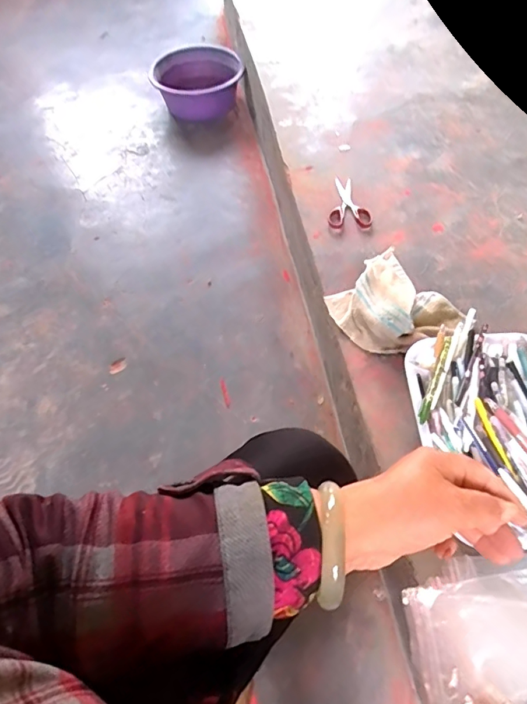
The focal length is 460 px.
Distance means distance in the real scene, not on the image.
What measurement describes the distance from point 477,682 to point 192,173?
4.099 feet

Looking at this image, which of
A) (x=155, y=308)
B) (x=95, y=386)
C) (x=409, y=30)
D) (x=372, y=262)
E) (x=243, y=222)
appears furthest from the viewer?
(x=409, y=30)

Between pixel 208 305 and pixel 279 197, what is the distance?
36.5 centimetres

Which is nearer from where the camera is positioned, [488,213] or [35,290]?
[488,213]

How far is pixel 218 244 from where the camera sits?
113.8cm

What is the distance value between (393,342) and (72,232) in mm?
860

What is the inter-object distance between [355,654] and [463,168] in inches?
36.99

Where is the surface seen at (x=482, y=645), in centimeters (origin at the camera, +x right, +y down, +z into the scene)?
(21.6, 28.8, 45.0)

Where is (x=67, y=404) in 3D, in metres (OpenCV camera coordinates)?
(-0.392, 0.104, 0.916)

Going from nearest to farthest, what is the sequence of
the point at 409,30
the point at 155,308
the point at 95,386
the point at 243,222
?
the point at 95,386
the point at 155,308
the point at 243,222
the point at 409,30

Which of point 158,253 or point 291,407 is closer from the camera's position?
point 291,407

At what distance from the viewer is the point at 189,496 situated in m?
0.304

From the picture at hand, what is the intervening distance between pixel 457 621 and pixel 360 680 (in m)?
0.307

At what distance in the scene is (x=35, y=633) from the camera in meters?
0.250

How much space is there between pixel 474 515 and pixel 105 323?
0.895 metres

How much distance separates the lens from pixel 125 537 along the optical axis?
10.89 inches

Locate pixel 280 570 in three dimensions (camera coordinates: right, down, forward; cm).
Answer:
(1.0, 12.9, 27.2)

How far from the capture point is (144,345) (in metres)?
0.986

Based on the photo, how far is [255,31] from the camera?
1.294 meters

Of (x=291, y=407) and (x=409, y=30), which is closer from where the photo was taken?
(x=291, y=407)

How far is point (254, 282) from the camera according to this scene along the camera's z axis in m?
1.064

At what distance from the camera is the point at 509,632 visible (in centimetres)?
46.2

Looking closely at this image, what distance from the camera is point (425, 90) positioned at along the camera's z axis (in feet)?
3.805
